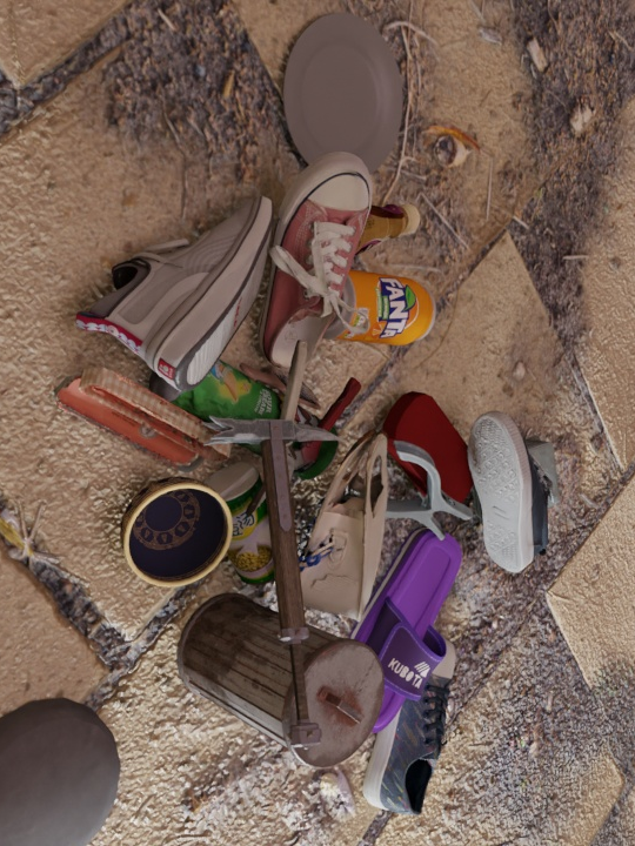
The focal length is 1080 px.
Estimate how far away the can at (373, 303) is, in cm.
122.0
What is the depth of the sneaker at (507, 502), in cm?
137.5
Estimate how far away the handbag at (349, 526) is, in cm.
118.1
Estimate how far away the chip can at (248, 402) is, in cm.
113.0
